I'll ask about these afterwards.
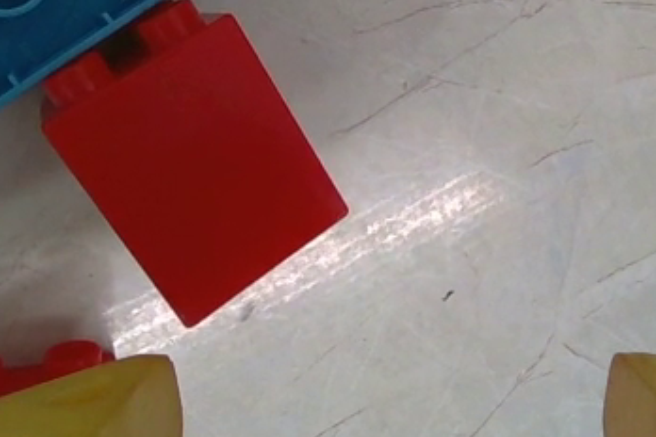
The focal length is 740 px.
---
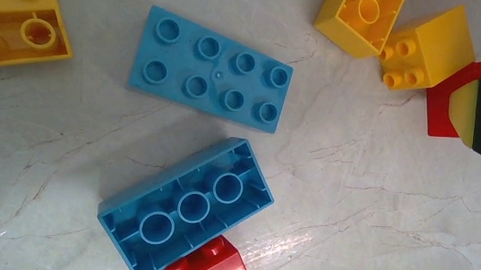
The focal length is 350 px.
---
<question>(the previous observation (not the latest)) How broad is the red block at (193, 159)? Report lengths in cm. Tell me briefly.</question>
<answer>3.1 centimeters</answer>
